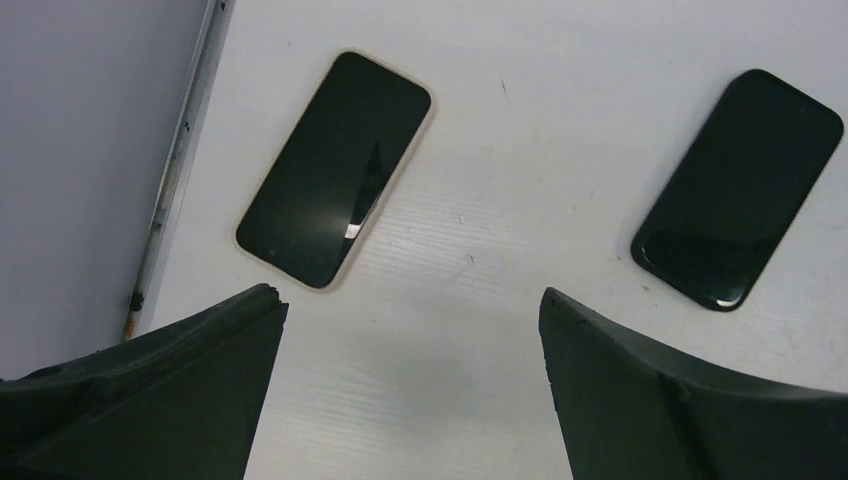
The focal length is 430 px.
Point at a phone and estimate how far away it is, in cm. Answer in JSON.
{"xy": [725, 209], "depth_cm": 27.3}
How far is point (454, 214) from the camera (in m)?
0.285
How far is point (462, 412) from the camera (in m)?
0.275
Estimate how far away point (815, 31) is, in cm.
29.3
